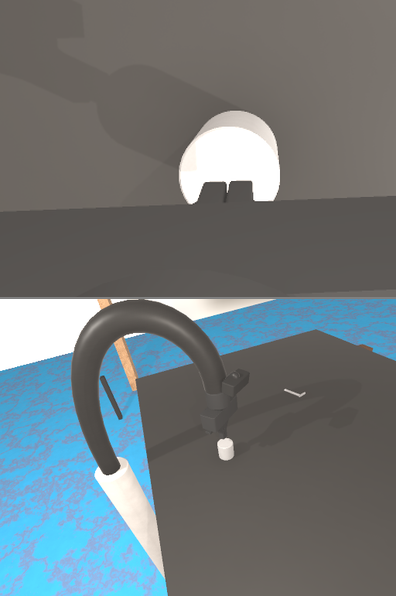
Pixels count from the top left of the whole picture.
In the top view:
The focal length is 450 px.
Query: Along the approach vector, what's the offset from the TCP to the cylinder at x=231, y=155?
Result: 2.0 cm or so.
